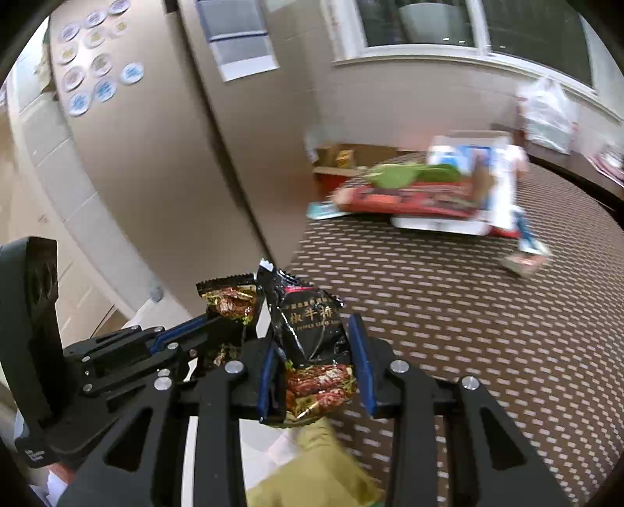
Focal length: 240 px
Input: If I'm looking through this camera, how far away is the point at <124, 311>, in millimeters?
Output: 1208 mm
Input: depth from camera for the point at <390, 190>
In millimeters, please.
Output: 231 mm
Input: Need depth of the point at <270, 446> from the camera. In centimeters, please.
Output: 64 cm
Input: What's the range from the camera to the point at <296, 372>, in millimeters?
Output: 96 mm
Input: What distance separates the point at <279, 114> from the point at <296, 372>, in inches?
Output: 42 in
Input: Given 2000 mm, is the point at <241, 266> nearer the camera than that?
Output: yes
